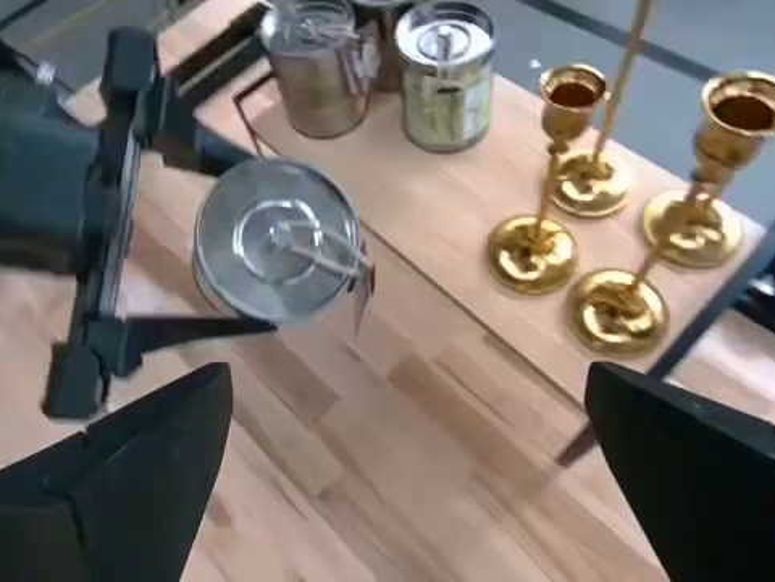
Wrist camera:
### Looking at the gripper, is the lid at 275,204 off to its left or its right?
left

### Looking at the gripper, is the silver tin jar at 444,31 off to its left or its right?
right

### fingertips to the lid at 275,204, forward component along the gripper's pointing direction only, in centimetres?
roughly 14.8 cm

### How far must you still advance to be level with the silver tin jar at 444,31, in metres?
roughly 0.335 m

